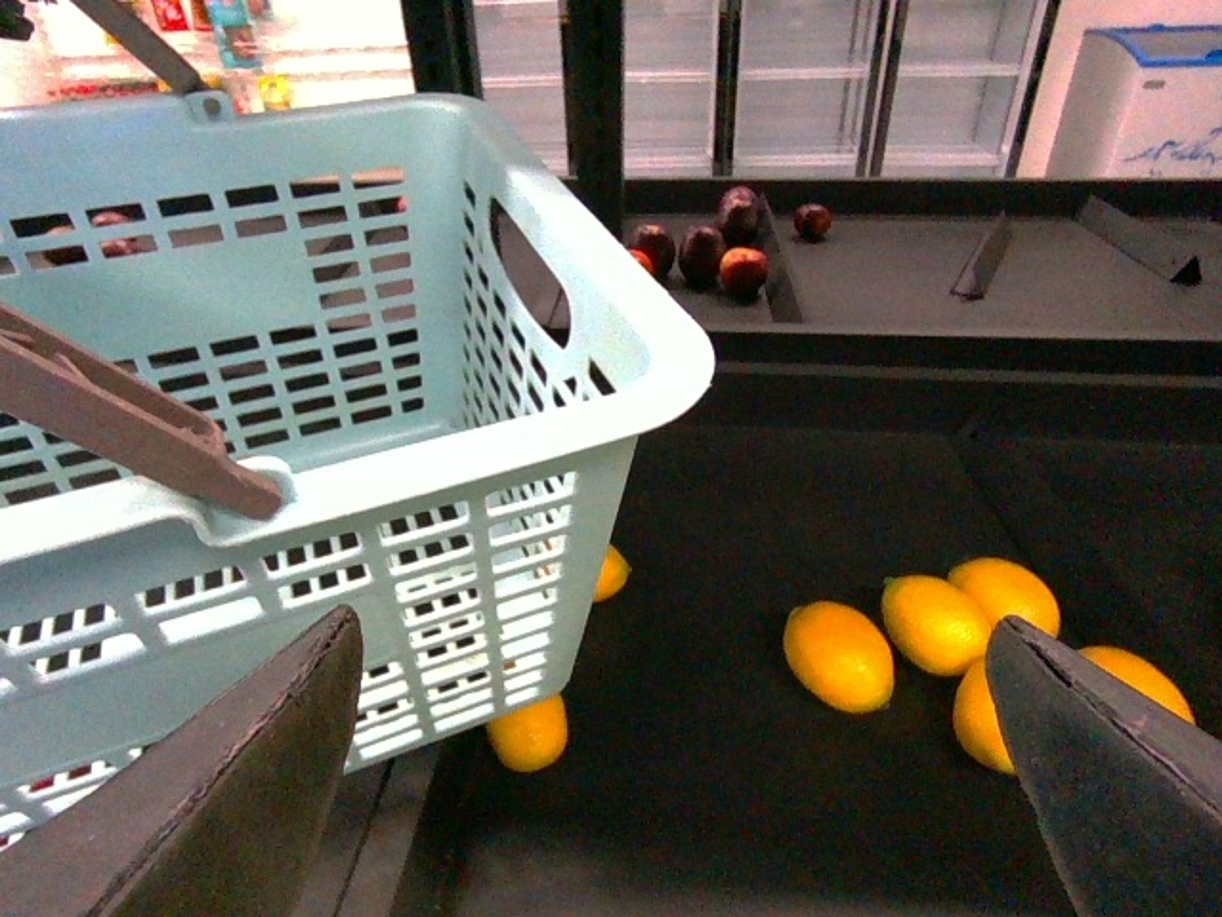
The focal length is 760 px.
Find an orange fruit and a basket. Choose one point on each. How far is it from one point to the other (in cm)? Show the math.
Orange fruit: pixel (837, 654), depth ≈ 53.3 cm
Basket: pixel (485, 545), depth ≈ 22.6 cm
Gap in the image plane ≈ 22.4 cm
Depth gap = 53.3 - 22.6 = 30.7 cm
Straight-line distance = √(gap in the image plane² + depth gap²) = √(22.4² + 30.7²) = 38.0 cm
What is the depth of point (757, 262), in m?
1.16
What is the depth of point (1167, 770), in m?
0.07
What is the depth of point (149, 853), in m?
0.06
